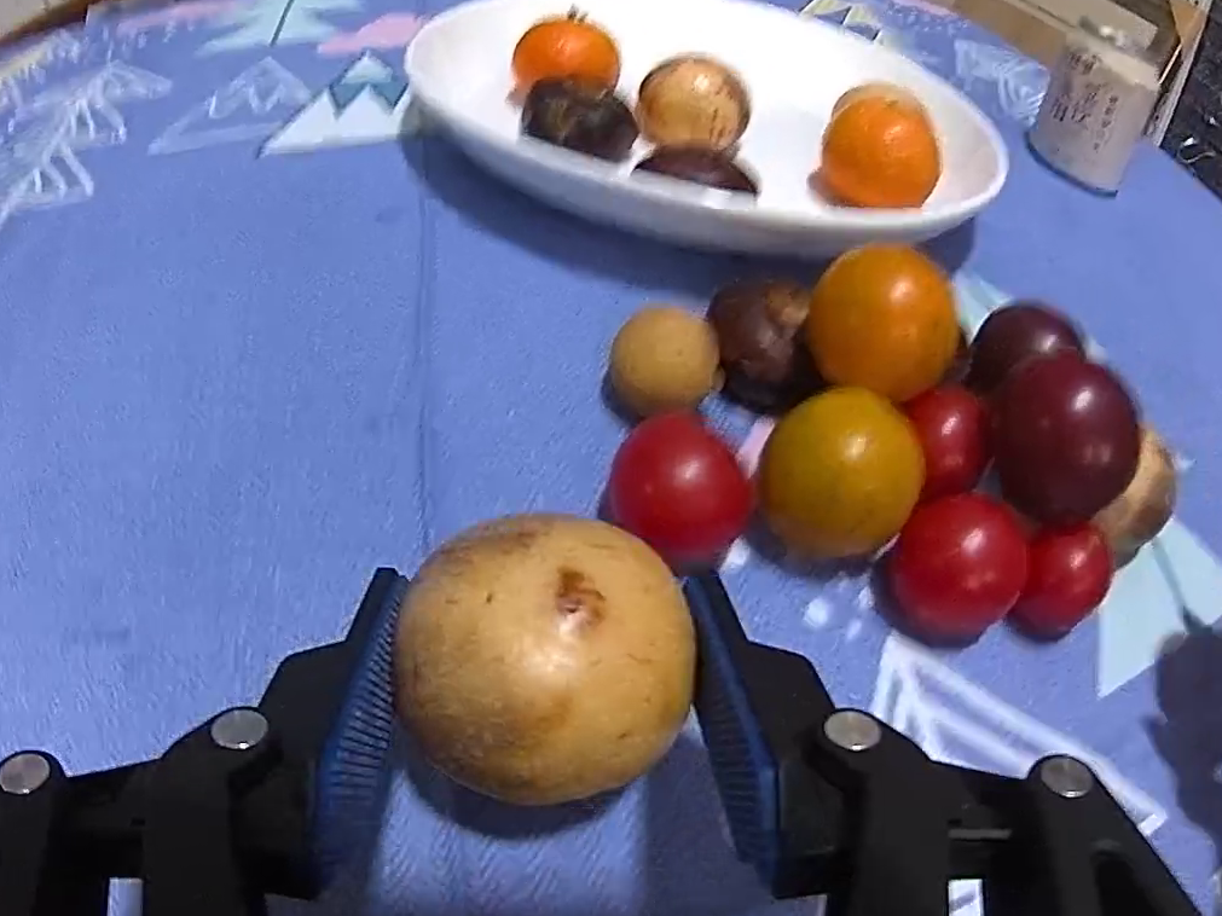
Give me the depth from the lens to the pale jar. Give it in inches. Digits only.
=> 11.5
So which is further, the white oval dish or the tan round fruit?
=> white oval dish
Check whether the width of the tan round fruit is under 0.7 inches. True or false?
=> false
